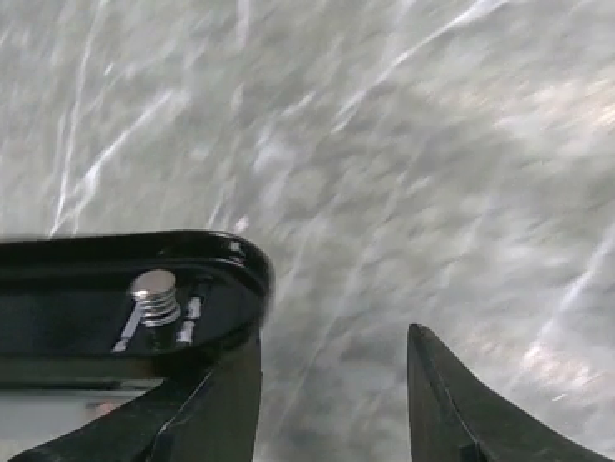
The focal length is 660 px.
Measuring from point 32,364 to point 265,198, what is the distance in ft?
0.566

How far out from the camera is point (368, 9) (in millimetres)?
249

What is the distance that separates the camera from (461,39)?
0.734 feet

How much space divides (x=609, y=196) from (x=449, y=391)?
12.3cm

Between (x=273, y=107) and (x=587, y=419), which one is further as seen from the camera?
(x=273, y=107)

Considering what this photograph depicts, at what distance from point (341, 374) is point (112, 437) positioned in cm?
18.9

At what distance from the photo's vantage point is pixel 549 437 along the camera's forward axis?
8.1 centimetres

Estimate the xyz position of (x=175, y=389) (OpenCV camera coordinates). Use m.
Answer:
(-0.021, 0.025, 0.104)

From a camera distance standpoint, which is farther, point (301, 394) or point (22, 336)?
point (301, 394)

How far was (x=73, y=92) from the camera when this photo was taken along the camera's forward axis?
38.4 cm

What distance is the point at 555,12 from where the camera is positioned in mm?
202

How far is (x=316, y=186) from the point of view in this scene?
0.270 m

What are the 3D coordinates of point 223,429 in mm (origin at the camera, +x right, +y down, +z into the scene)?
(-14, 34, 110)

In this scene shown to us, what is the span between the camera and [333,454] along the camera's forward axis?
0.888 ft

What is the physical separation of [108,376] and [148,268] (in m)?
0.021

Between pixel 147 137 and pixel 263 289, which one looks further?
pixel 147 137

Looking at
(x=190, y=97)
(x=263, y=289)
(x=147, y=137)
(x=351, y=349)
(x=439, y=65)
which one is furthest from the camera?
(x=147, y=137)

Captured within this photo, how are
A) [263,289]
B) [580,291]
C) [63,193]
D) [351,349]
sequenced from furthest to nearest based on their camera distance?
[63,193], [351,349], [580,291], [263,289]

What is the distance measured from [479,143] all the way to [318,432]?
139mm

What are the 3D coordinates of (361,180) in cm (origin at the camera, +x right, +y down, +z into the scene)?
(2.1, -1.9, 25.4)

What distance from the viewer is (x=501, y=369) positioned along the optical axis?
219mm

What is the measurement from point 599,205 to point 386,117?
85 millimetres

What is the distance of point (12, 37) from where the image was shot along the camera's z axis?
42.6cm
